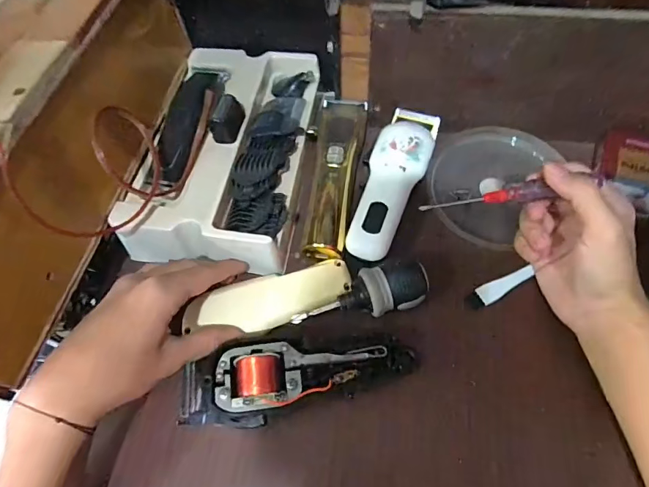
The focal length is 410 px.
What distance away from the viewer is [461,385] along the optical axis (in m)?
0.308

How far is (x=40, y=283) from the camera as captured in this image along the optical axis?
0.905 ft

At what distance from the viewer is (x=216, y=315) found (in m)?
0.325

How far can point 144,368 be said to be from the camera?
0.253 m

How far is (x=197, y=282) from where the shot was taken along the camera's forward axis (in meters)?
0.289

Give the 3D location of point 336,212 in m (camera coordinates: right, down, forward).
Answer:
(0.010, -0.027, 0.356)

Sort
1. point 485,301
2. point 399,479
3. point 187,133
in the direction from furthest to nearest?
1. point 187,133
2. point 485,301
3. point 399,479

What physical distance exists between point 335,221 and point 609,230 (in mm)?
194

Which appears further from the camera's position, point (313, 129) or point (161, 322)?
point (313, 129)

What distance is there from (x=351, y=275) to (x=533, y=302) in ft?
0.485

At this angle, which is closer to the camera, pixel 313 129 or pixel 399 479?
pixel 399 479

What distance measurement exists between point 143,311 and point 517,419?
0.267m

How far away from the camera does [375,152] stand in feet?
1.237

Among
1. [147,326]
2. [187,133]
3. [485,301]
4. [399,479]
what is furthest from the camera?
[187,133]

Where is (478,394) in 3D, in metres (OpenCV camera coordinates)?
(0.114, 0.112, 0.306)

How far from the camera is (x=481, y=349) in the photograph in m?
0.322

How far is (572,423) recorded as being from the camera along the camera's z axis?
0.293 m

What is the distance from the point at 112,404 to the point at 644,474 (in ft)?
1.090

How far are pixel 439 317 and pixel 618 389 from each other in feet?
0.408

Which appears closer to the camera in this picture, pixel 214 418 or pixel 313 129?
pixel 214 418

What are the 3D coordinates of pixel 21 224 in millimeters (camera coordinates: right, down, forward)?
(-189, -12, 258)

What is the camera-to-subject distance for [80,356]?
9.21 inches

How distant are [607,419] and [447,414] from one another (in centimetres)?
10.9
